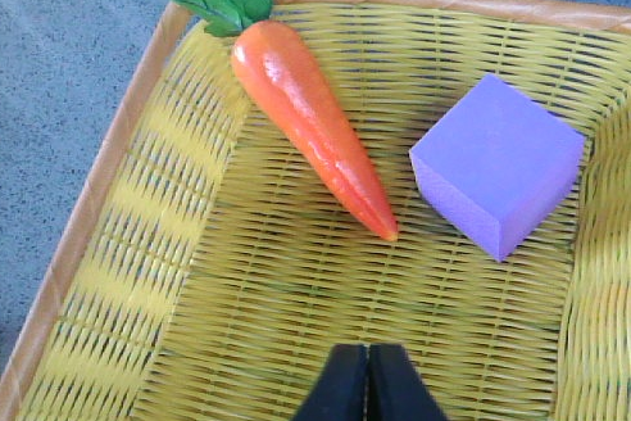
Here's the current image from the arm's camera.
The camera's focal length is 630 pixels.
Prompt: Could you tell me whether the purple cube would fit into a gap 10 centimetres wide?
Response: yes

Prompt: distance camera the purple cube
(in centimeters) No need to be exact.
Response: 30 centimetres

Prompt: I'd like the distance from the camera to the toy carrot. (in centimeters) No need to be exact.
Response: 34 centimetres

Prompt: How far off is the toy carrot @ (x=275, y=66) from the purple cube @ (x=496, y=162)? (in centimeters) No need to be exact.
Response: 13 centimetres

